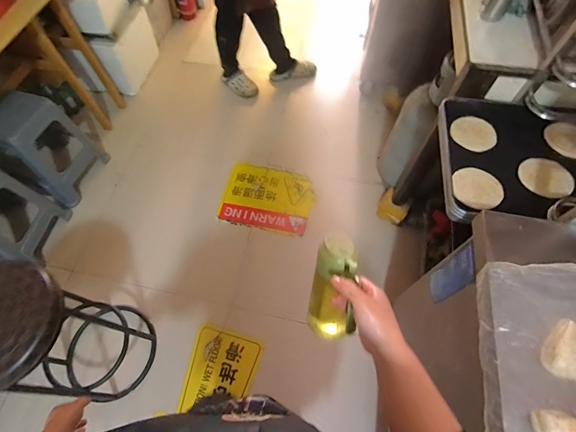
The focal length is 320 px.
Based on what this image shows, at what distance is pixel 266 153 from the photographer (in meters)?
1.906

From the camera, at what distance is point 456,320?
2.505 ft

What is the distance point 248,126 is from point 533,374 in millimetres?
1778

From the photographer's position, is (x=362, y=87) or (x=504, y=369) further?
(x=362, y=87)

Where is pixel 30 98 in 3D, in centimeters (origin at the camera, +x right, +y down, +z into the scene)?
(-122.0, -55.7, 142.6)

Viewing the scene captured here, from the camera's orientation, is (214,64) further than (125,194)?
Yes

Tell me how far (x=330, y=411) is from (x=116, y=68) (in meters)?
2.215

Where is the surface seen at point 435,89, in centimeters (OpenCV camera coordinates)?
(56.6, -49.2, 132.2)

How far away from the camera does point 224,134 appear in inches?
78.37

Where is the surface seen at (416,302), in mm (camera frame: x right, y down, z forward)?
(389, 265, 1038)

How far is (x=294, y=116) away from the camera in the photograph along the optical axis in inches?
80.01

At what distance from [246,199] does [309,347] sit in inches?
30.98

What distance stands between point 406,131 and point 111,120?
172.3 centimetres

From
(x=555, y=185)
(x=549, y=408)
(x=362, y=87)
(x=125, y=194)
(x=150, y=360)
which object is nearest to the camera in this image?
(x=549, y=408)

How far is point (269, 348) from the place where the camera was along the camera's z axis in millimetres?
1394

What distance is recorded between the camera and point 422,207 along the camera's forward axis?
1501mm

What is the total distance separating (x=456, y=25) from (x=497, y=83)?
316 millimetres

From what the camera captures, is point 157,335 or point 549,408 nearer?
point 549,408

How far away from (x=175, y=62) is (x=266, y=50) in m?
0.677

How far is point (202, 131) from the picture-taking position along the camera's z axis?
6.598 ft

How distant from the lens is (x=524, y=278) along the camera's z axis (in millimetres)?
634

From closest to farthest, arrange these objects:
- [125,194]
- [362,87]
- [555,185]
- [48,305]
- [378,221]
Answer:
[48,305] → [555,185] → [378,221] → [125,194] → [362,87]

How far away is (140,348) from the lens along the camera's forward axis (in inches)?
51.86
